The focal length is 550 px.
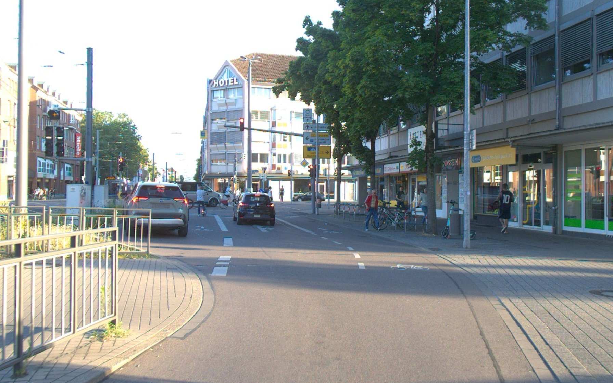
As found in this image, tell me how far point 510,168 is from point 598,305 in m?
15.9

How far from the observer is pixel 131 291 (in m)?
7.61

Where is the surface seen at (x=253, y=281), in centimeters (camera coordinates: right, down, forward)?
(-85, 137, 885)

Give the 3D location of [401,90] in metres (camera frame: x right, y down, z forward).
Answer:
(2.88, -2.93, 16.70)

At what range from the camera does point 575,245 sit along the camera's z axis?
609 inches

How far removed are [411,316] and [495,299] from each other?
182 cm

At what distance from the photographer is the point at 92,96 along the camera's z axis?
2114 cm

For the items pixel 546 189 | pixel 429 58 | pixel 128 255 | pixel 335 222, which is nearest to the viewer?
pixel 128 255

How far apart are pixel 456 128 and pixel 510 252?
14.1 m

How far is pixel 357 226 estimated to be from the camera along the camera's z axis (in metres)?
24.5

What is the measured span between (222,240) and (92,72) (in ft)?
30.2

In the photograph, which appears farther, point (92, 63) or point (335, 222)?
point (335, 222)

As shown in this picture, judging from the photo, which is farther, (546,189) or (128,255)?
(546,189)

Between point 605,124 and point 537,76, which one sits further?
point 537,76

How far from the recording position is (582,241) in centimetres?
1634

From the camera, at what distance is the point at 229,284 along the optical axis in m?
8.52

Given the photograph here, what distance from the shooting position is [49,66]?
20783 millimetres

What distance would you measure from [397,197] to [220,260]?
2052cm

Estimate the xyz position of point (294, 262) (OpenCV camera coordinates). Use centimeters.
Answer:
(-26, 140, 1160)

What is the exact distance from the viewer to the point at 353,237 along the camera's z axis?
64.0 feet

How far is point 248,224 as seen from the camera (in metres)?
24.9

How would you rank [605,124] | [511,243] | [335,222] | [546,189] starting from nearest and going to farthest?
[605,124] < [511,243] < [546,189] < [335,222]

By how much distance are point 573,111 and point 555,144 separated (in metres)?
1.24
